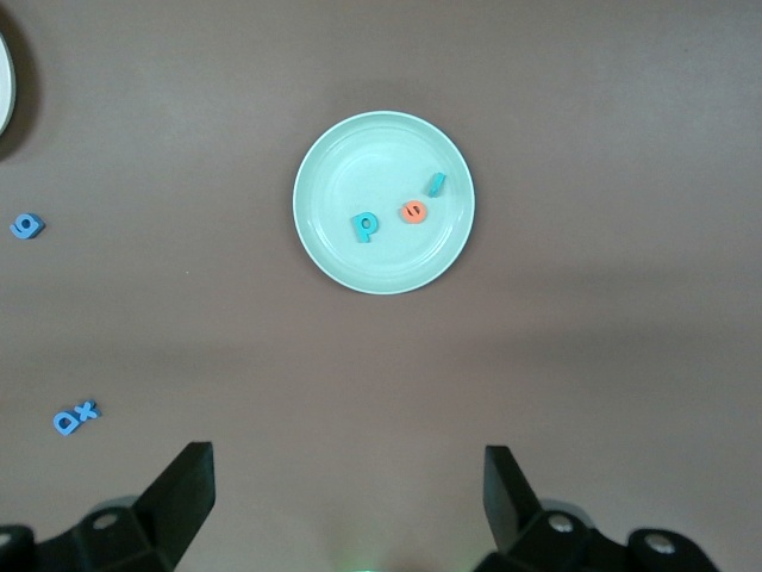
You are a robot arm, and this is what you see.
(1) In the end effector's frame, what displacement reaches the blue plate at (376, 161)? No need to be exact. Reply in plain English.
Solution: Approximately 1 centimeter to the right, 16 centimeters up and 37 centimeters forward.
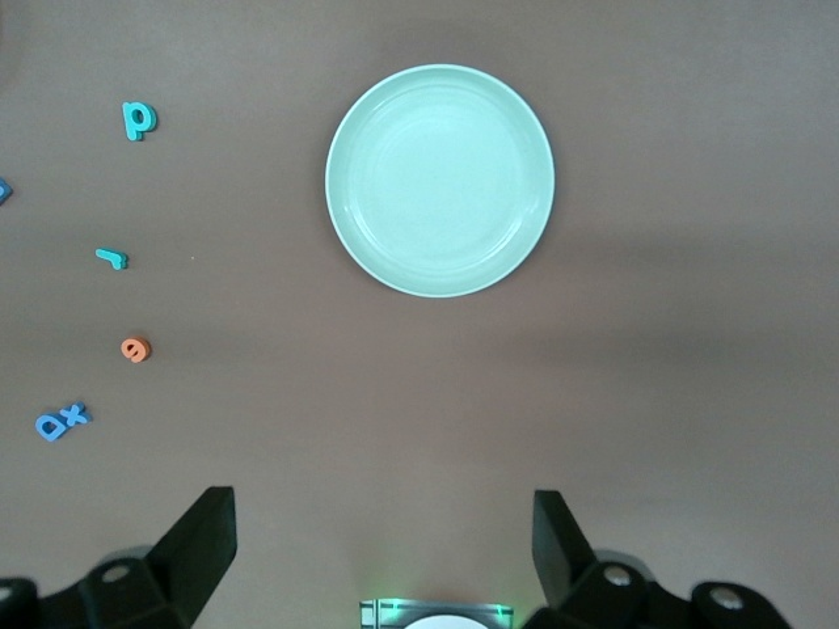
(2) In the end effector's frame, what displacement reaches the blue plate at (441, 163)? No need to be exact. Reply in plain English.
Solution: Approximately 3 centimeters to the right, 16 centimeters up and 31 centimeters forward.
